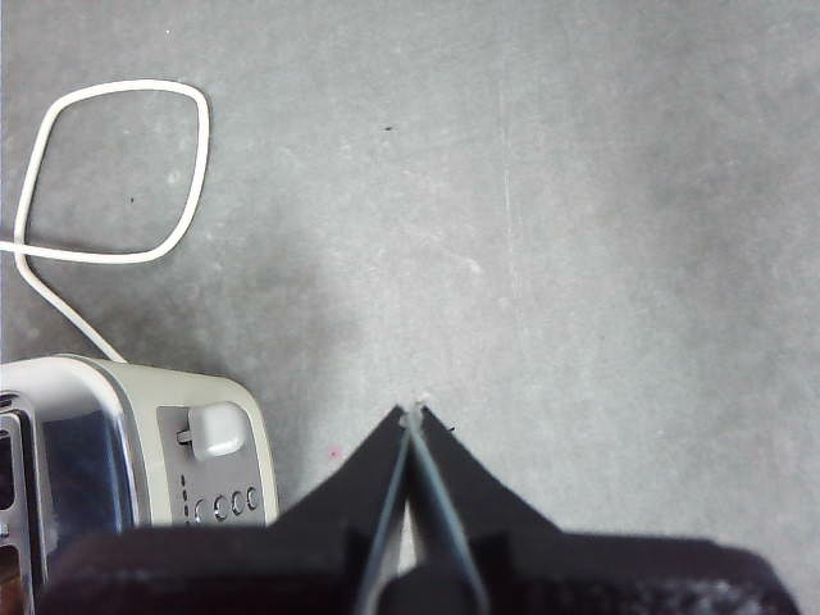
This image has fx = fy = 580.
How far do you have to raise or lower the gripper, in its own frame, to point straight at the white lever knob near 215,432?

down by 10.3 centimeters

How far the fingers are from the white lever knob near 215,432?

~21.1 centimeters

